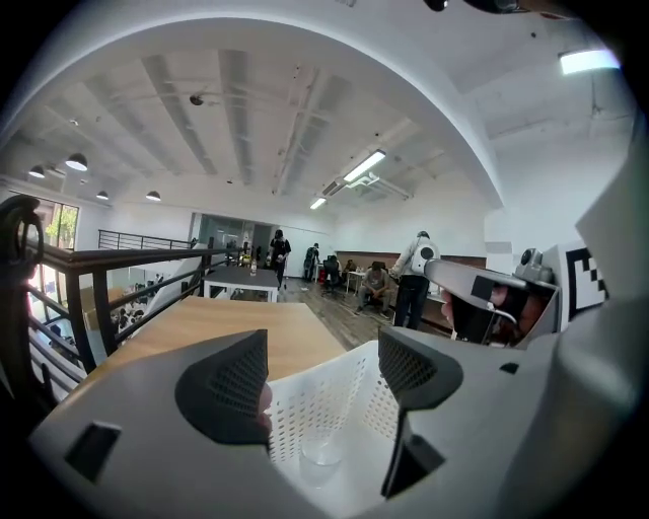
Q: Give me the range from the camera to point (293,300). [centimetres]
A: 350.6 centimetres
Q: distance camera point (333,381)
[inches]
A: 8.0 inches
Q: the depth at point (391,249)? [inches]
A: 149.8 inches
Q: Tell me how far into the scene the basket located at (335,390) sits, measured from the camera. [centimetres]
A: 20.8 centimetres
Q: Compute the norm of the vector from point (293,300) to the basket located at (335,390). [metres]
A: 3.474 metres
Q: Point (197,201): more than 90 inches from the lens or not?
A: yes
